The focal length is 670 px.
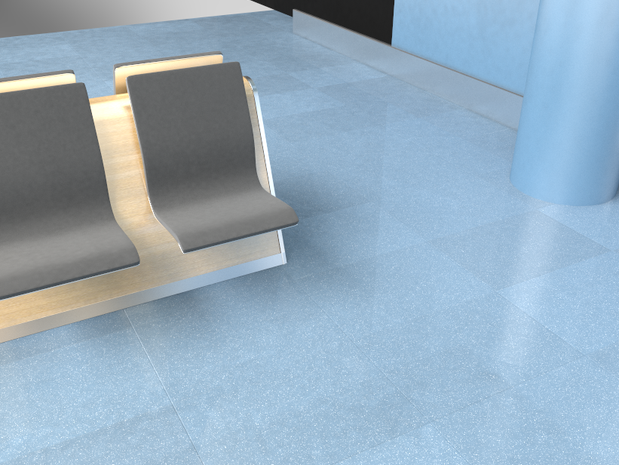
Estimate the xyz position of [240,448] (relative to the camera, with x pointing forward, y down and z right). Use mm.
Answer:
(2144, 692, -223)

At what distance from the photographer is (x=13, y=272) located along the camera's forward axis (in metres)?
2.28

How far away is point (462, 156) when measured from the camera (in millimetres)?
4262

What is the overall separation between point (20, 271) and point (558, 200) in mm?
2753

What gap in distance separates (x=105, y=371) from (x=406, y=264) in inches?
56.2

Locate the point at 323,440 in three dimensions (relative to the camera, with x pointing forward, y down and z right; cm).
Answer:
(218, 68, 5)

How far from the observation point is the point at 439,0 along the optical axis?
5114mm

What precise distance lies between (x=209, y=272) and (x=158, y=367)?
59 cm

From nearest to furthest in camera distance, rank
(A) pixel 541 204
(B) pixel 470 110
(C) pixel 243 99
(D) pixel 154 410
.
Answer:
(D) pixel 154 410
(C) pixel 243 99
(A) pixel 541 204
(B) pixel 470 110

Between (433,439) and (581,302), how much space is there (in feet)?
3.58

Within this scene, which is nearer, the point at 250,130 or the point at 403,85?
the point at 250,130

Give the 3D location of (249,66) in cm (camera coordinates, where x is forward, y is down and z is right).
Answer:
(607, -151, -54)

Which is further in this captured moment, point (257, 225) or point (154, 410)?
point (257, 225)

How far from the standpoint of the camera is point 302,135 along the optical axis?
15.0ft

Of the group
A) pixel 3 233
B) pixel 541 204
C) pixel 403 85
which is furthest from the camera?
pixel 403 85

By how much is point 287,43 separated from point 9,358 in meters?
5.02

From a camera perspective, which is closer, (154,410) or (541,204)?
(154,410)

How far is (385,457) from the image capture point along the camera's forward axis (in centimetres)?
212

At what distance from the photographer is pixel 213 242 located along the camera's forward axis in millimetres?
2531

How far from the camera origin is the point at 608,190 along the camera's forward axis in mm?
3678

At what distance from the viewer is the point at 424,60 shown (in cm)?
539

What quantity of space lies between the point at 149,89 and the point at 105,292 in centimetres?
85

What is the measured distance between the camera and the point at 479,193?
3.80 meters
